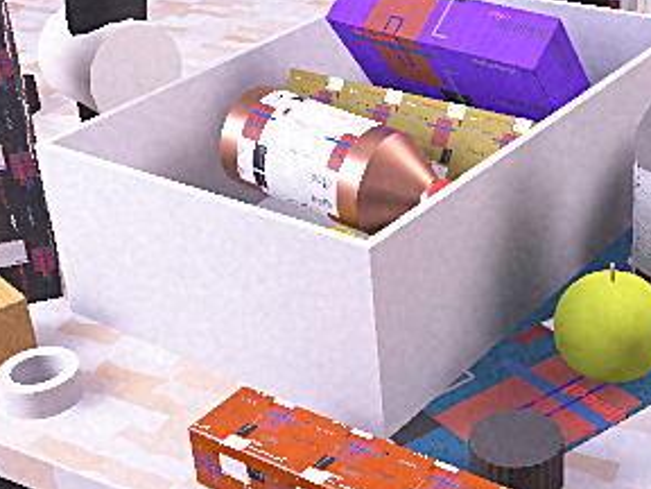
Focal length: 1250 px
1. Is the distance from the camera to the cap at x=518, y=453 smaller than the distance from the camera to the bottle at x=326, y=159? Answer yes or no.
yes
2. I'd like the distance from the camera to the surface at x=306, y=1.
1.38 m
3. what depth is the surface at x=369, y=53 at
0.88 m
